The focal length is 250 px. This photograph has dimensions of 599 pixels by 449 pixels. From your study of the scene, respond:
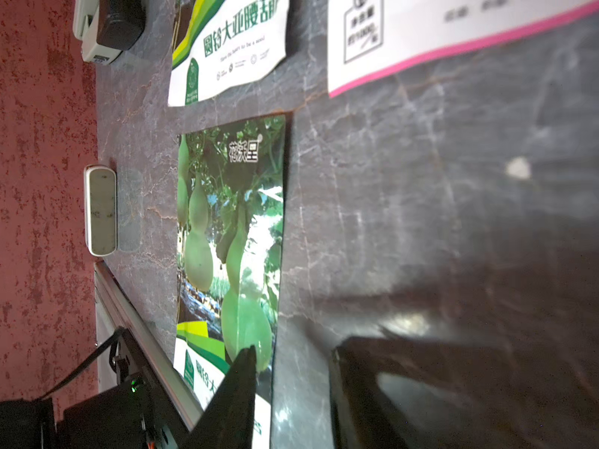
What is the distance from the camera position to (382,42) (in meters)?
0.078

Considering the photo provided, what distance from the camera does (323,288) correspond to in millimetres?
102

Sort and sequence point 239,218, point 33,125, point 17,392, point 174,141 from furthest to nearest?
point 17,392 → point 33,125 → point 174,141 → point 239,218

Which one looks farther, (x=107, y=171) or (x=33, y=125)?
(x=33, y=125)

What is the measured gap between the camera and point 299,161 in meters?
0.106

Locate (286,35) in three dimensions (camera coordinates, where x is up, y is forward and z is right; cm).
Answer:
(7.4, 10.4, -0.5)

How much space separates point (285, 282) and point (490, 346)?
74 millimetres

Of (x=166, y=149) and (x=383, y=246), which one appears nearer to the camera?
(x=383, y=246)

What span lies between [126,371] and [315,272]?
300 millimetres

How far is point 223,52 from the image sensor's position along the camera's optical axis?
0.131 meters

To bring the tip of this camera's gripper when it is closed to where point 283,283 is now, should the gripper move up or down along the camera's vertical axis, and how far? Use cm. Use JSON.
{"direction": "up", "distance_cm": 2.4}

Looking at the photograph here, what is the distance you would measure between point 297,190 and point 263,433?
0.393 feet

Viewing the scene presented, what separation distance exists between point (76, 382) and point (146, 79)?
1.828ft

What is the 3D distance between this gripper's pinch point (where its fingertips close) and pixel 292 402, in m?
0.036

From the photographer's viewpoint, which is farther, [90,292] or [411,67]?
[90,292]

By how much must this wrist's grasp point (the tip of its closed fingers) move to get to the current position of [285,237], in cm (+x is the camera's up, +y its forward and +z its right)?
(4.3, 1.8, -0.3)

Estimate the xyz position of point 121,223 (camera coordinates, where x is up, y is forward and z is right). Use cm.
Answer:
(0.1, 30.3, -22.2)

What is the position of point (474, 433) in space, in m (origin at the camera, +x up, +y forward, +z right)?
(-0.053, 0.071, 0.047)

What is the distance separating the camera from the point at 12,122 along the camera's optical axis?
1.122 feet

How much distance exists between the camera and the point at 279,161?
11.0 centimetres

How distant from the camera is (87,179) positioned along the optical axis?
28.8 cm

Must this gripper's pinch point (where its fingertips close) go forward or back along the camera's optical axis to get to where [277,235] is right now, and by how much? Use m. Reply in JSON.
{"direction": "forward", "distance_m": 0.020}

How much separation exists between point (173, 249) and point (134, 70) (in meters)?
0.173

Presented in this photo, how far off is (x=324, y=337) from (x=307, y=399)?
3.1 cm

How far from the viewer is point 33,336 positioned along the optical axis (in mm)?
405

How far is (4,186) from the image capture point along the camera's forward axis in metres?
0.348

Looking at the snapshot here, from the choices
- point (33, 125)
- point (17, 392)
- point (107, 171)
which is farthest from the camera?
point (17, 392)
